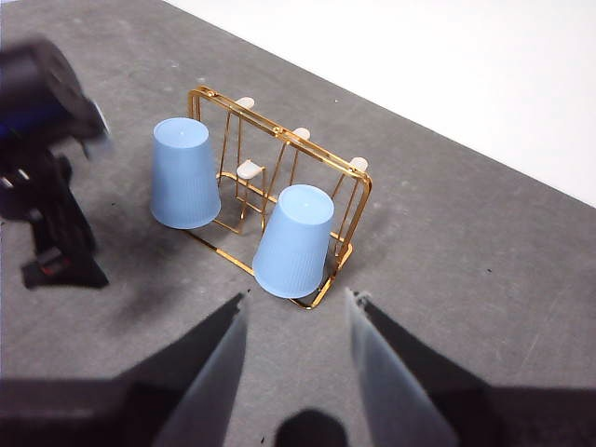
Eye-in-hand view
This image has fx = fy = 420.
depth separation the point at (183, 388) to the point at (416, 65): 27 in
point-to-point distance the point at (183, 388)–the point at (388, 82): 32 in
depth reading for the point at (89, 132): 12 in
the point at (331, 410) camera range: 17 in
